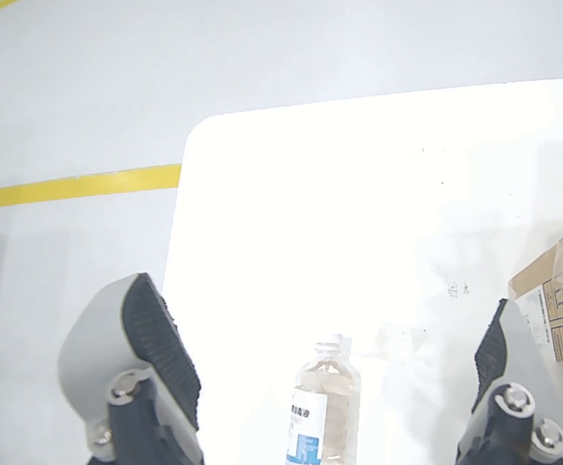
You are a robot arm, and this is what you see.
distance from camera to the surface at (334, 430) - 32.0 centimeters.
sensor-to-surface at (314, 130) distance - 51.7 centimeters.
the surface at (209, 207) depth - 53.2 centimeters.
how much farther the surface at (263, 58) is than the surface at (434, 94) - 99.2 centimeters.
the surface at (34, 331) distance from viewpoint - 139.5 centimeters.
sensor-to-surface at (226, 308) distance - 46.6 centimeters.
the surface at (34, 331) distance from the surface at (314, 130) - 146.3 centimeters.
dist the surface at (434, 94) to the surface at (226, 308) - 41.1 centimeters.
